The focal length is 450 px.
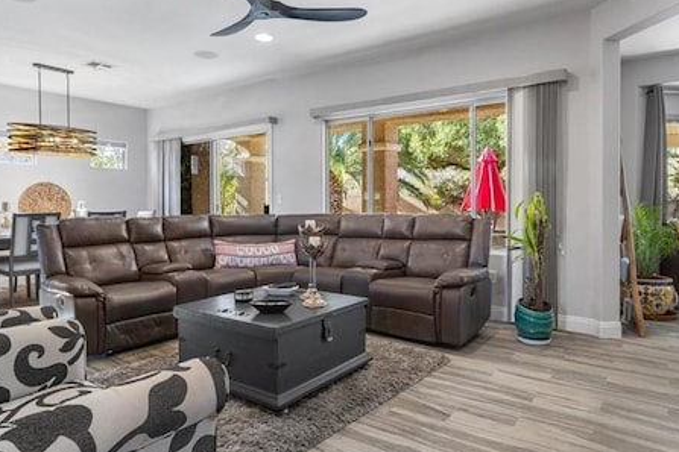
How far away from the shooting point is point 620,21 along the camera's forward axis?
11.9ft

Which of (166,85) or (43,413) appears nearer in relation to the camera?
(43,413)

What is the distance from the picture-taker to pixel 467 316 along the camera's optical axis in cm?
362

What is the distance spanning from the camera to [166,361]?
3.22 m

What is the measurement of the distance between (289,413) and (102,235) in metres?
2.69

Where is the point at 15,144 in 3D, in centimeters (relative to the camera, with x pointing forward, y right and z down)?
(469, -349, -88)

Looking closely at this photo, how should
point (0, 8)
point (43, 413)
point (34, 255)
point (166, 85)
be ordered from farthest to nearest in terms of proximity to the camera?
point (166, 85)
point (34, 255)
point (0, 8)
point (43, 413)

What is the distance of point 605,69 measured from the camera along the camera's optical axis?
3.84m

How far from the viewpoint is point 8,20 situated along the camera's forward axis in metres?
3.83

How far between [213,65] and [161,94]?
6.04ft

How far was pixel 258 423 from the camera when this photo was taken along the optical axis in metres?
2.35

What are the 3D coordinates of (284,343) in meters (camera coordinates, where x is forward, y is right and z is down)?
(2.52, -0.31, 0.65)

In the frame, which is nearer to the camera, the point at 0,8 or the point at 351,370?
the point at 351,370

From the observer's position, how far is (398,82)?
16.5 ft

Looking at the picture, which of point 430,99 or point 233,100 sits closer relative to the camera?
point 430,99

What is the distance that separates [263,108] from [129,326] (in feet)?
12.2

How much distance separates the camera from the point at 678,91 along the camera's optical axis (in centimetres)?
574

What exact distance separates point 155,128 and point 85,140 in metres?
2.85

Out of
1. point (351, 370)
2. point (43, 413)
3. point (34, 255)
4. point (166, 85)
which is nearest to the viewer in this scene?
point (43, 413)

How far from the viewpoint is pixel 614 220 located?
13.0 ft

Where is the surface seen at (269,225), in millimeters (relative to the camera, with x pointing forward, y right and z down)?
(5207, -819, -14)

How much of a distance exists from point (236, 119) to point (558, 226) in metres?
4.48

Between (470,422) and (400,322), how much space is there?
140 centimetres
